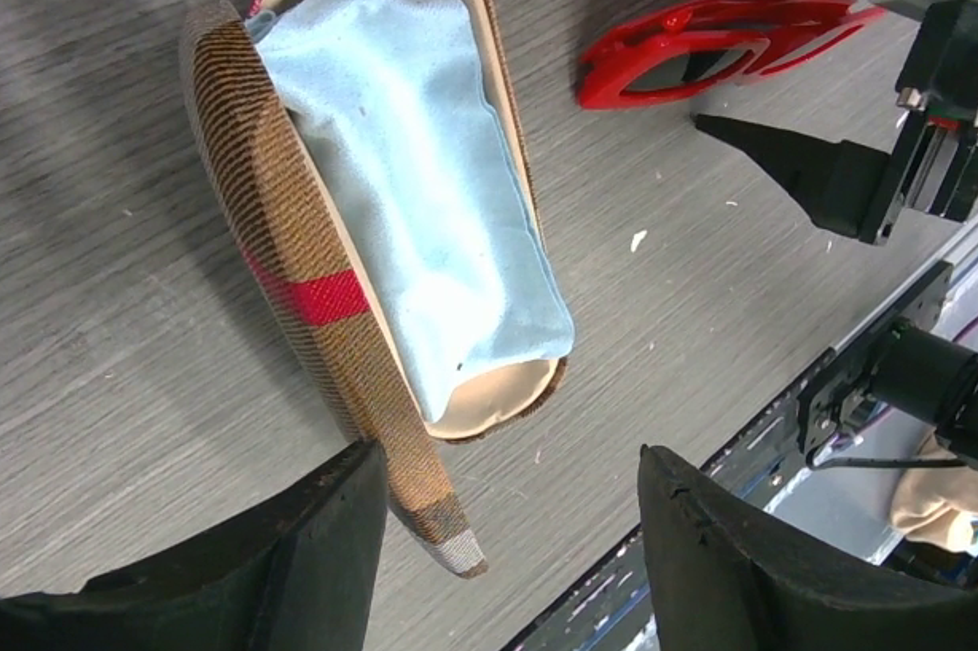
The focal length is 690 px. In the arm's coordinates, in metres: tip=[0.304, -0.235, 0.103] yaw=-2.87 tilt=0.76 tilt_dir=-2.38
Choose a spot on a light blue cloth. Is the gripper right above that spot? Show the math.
Light blue cloth: pixel (368, 53)
Spot straight below the gripper: (323, 308)
Error right in the picture ≈ 0.008 m
Error up in the picture ≈ 0.074 m
Picture right, in the arm's axes = (cos(yaw), sin(yaw)) = (cos(-2.87), sin(-2.87)) = (-0.963, -0.268)
Picture up, in the arm's axes = (-sin(yaw), cos(yaw)) = (0.268, -0.963)
Move = error right * picture right + error up * picture up = 0.008 * (-0.963, -0.268) + 0.074 * (0.268, -0.963) = (0.012, -0.073) m
Target = tip + move = (0.304, -0.235) + (0.012, -0.073) = (0.316, -0.308) m
Length of the move = sqrt(0.012^2 + (-0.073)^2) = 0.074 m
Lined up (within 0.02 m)? 0.074 >= 0.02, so no
